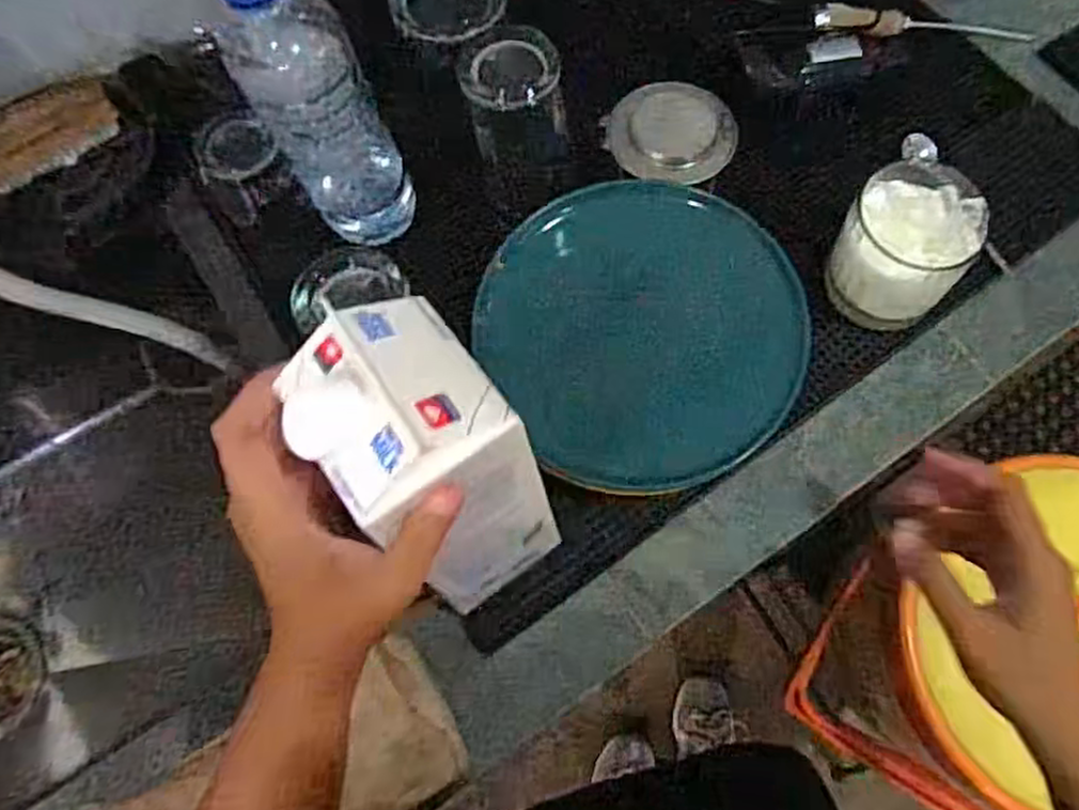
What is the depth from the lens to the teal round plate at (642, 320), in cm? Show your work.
Edges: (470, 337), (812, 337)
True span parallel to the image plane ≈ 22.1 cm
Span in the image = 812 - 470 = 342 px
Focal length ≈ 760 px
Depth = focal length * true span / span in the image = 760 * 22.1 / 342 = 49.1 cm
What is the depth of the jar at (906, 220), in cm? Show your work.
Edges: (964, 175), (840, 314)
True span parallel to the image plane ≈ 12.6 cm
Span in the image = sqrt((964 - 840)^2 + (314 - 175)^2) = 186 px
Depth = focal length * true span / span in the image = 760 * 12.6 / 186 = 51.5 cm
